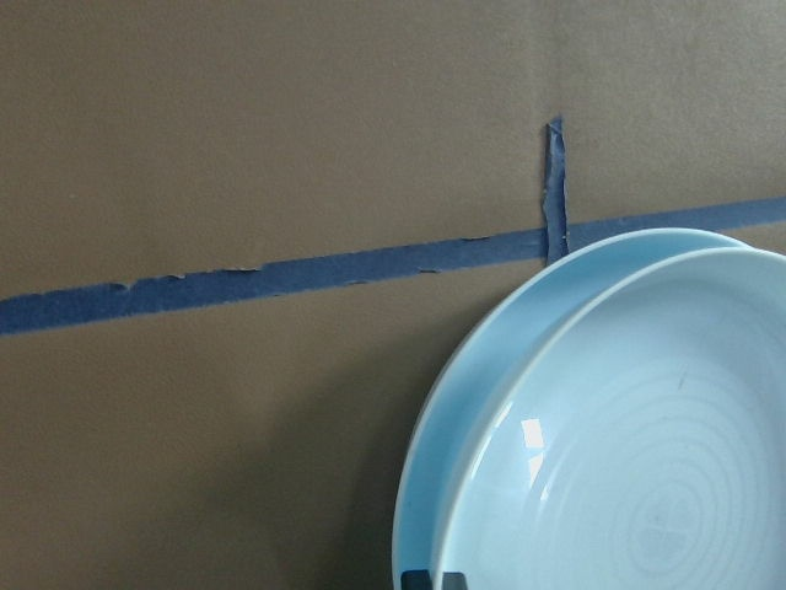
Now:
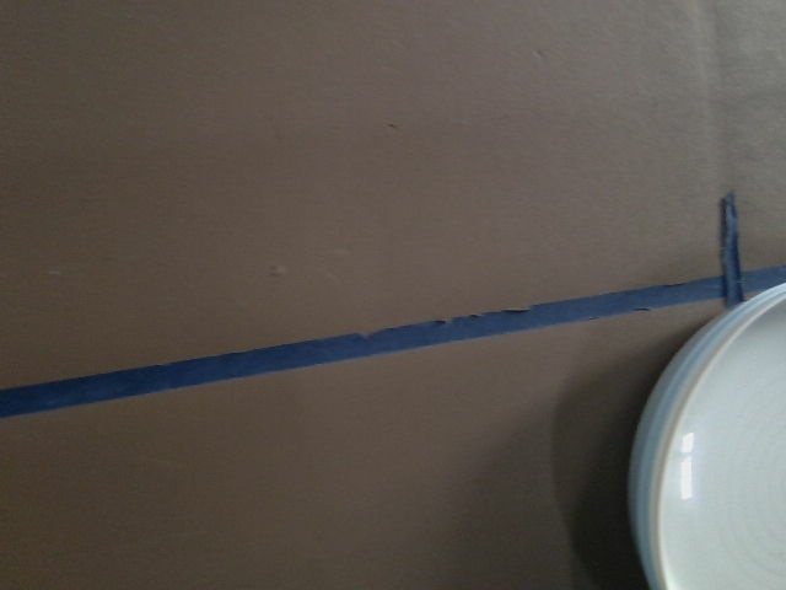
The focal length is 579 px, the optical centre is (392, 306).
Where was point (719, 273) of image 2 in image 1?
[537, 225]
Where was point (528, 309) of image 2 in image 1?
[260, 268]
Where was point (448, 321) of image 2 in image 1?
[131, 285]
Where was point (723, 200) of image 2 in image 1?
[548, 128]
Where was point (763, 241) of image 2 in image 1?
[598, 185]
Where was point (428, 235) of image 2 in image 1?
[92, 154]
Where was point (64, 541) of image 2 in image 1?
out of view
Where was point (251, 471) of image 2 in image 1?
out of view
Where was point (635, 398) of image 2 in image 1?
[419, 391]
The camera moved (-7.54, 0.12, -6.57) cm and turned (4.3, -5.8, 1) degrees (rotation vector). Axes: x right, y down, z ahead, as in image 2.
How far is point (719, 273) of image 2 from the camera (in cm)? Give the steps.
Same point in image 1: (537, 225)
Lens distortion: small
Without the rotation = (537, 225) rotated by (-4.3, 5.8, -1) degrees = (599, 264)
Shift in x = 599 - 719 = -120 px
Pixels from centre = 599 - 392 = 207 px
Depth = (focal length × move right - pixels from centre × move ahead) / shift = (579 × (-7.54) - 207 × (-6.57)) / (-120) = (-4365.66 - (-1359.99)) / (-120) = -3005.67 / (-120) = 25.0 cm
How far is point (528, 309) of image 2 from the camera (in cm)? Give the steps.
Same point in image 1: (260, 268)
Lens distortion: small
Without the rotation = (260, 268) rotated by (-4.3, 5.8, -1) degrees = (320, 314)
Shift in x = 320 - 528 = -208 px
Pixels from centre = 320 - 392 = -72 px
Depth = (focal length × move right - pixels from centre × move ahead) / shift = (579 × (-7.54) - (-72) × (-6.57)) / (-208) = (-4365.66 - 473.04) / (-208) = -4838.7 / (-208) = 23.3 cm
